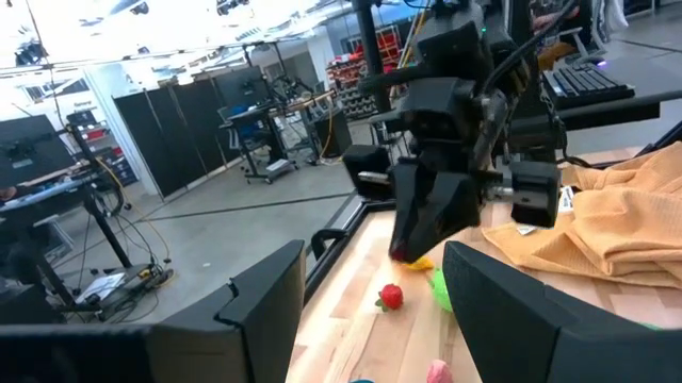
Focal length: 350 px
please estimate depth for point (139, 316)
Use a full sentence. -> The distance from the camera to point (139, 316) is 2472 millimeters.
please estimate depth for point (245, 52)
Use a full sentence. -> The distance from the camera to point (245, 52) is 5296 millimeters.
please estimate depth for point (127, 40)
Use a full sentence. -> The distance from the camera to point (127, 40) is 4528 millimeters.
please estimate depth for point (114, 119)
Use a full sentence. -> The distance from the camera to point (114, 119) is 4592 millimeters.
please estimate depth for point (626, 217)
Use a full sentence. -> The distance from the camera to point (626, 217) is 465 millimeters.
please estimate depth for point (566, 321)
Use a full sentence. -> The distance from the camera to point (566, 321) is 59 millimeters.
